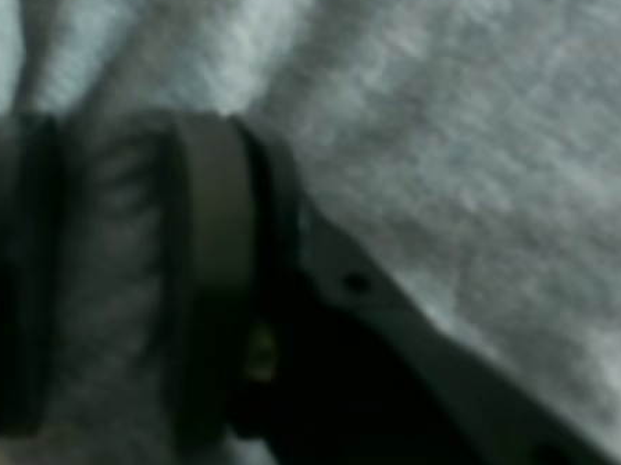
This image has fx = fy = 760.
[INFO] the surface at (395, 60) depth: 13.0 cm
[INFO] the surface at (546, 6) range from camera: 14.5 cm
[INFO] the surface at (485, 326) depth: 13.0 cm
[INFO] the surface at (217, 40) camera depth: 11.3 cm
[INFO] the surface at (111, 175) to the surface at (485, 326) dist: 6.4 cm
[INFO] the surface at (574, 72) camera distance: 14.4 cm
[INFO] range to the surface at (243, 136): 9.8 cm
